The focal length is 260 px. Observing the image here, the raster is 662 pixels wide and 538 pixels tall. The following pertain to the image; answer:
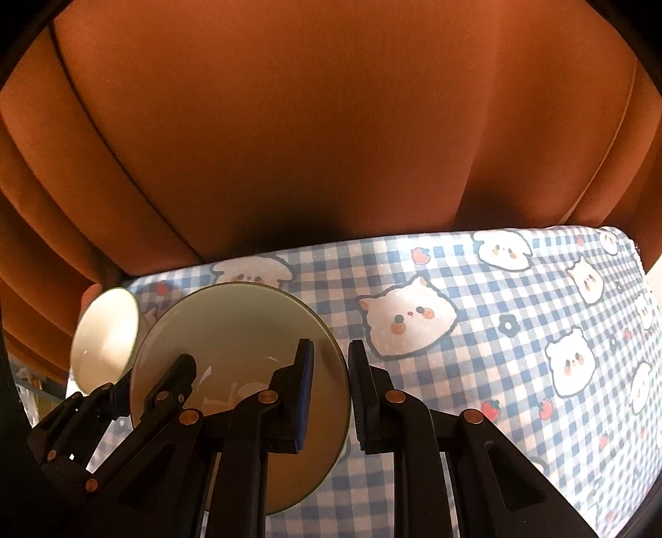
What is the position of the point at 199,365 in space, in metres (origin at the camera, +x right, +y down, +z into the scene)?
(-0.081, 0.051, 0.140)

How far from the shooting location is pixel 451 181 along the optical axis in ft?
0.803

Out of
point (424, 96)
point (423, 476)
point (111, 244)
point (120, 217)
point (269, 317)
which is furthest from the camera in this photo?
point (111, 244)

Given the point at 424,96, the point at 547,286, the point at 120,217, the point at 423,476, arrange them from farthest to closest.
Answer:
1. the point at 547,286
2. the point at 120,217
3. the point at 424,96
4. the point at 423,476

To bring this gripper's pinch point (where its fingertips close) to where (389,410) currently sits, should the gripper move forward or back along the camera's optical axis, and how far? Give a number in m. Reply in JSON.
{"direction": "back", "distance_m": 0.055}

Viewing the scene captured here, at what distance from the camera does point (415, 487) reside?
0.138 ft

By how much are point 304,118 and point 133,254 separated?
0.261 metres

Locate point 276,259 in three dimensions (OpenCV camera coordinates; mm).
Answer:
(-64, -30, 305)

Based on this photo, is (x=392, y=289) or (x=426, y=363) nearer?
(x=426, y=363)

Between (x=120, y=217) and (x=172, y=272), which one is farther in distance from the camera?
(x=172, y=272)

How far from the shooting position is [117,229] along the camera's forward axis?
0.210 metres

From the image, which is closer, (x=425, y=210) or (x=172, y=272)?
(x=425, y=210)

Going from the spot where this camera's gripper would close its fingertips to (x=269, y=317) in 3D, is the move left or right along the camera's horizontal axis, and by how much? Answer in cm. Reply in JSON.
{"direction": "left", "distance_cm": 3.4}

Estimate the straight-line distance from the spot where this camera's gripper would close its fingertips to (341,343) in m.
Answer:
0.115

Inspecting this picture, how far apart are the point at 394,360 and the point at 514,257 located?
22.9cm

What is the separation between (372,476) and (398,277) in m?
0.207

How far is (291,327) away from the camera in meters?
0.132

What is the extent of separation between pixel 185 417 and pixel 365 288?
231 mm

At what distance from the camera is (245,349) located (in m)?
0.145

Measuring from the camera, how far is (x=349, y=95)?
0.159 m

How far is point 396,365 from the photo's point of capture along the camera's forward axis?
0.737 ft

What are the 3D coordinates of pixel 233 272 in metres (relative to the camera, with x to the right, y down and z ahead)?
(-0.119, -0.015, 0.300)

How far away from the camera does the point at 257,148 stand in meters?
0.192

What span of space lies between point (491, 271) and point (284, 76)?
305 mm

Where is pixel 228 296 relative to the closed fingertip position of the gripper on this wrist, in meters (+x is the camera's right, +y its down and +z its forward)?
(-0.058, -0.030, 0.007)

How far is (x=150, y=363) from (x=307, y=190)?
0.206 meters

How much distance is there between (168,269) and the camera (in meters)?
0.305
